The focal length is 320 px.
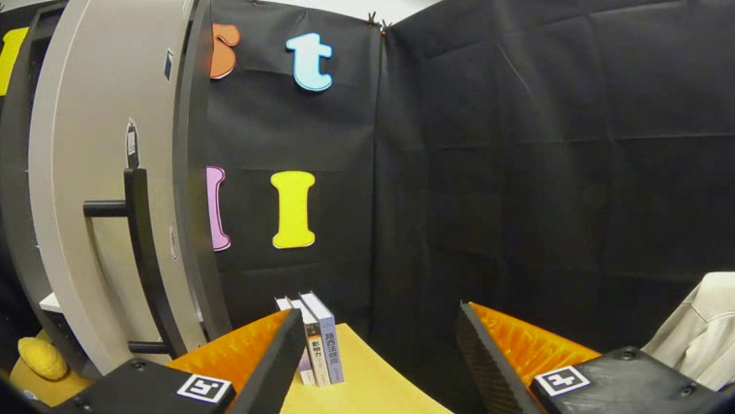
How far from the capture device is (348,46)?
1.05 m

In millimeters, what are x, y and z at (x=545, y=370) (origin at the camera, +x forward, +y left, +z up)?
(79, -59, -66)

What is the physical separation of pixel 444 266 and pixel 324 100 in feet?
2.45

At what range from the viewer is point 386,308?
1.17 meters

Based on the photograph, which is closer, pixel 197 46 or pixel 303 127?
pixel 197 46

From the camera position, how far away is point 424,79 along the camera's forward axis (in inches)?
35.54

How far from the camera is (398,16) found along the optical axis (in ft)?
3.93

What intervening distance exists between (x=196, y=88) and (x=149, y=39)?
0.21 meters

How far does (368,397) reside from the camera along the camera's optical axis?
57.8 cm

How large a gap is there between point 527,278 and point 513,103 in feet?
1.55

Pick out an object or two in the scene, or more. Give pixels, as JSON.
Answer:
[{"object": "pale garment", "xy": [732, 323]}, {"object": "open door", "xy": [107, 134]}]

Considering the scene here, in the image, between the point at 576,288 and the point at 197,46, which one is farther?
the point at 576,288

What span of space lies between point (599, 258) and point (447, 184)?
0.48 meters

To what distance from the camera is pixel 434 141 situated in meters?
0.90

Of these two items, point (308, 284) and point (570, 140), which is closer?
point (570, 140)

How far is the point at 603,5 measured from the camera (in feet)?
1.20

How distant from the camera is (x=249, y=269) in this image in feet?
3.21

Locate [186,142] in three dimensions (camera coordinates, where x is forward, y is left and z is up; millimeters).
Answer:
(371, 253, 94)
